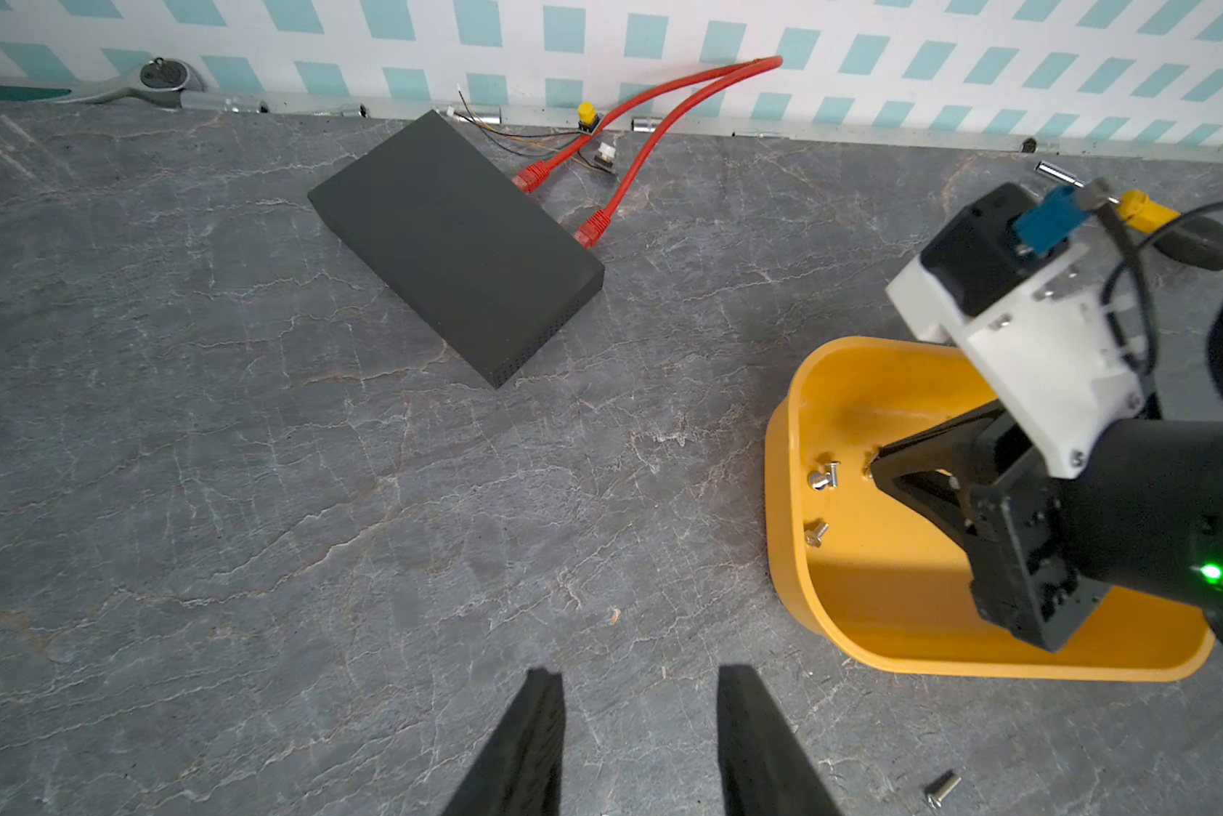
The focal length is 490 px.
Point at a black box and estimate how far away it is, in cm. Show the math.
Location: (484, 264)
Edge pixels: (370, 151), (554, 332)
Size in the image = √((554 − 370)² + (332 − 151)²) = 258 px
Real size ≈ 16.0 cm
Distance from the camera = focal length × real size ÷ size in the image = 490 × 16.0 ÷ 258 = 30.4 cm
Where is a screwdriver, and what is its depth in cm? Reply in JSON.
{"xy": [1200, 243], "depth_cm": 41.5}
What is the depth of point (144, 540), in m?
0.25
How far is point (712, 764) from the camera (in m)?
0.26
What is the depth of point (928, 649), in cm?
28.9
